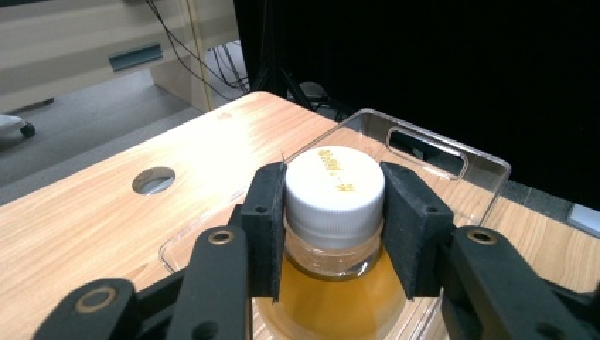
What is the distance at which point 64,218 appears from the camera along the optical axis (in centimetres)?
32.5

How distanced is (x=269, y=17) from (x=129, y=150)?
3.398 feet

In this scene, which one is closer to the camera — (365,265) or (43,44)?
(365,265)

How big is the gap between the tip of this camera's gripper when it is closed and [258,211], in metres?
0.043

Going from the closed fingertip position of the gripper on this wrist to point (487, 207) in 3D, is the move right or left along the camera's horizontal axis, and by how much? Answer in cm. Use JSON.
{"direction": "right", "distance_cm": 13.2}

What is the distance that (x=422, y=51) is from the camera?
1142 millimetres

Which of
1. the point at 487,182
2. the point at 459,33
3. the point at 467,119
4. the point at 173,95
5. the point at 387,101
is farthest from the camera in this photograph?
the point at 173,95

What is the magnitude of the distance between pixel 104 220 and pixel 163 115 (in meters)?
1.475

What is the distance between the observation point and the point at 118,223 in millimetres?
320

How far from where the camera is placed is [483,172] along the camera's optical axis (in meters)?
0.287

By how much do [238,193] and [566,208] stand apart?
1311 millimetres

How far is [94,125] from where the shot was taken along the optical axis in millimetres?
1568

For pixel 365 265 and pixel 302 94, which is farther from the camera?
pixel 302 94

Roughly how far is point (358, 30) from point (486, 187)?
1153mm

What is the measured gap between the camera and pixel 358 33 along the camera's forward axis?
1.280 metres

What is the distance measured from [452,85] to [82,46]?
1.375 meters

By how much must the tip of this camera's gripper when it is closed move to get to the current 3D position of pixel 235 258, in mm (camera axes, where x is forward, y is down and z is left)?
(-52, 10, 23)

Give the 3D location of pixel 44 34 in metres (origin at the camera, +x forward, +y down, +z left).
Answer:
(1.037, -0.461, 0.871)

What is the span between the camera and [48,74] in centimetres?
109.7

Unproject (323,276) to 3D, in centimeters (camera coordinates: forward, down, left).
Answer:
(8.9, 3.1, -0.7)

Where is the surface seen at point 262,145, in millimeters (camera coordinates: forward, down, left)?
(424, -34, 52)

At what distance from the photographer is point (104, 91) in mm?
1857

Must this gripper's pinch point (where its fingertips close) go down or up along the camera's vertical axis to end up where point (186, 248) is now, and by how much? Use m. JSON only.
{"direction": "down", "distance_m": 0.068}

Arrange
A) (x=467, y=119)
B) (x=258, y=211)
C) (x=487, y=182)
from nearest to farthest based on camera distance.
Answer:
(x=258, y=211), (x=487, y=182), (x=467, y=119)

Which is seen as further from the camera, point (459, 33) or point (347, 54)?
point (347, 54)

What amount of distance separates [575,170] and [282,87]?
1.161 meters

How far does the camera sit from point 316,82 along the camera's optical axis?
1.590 metres
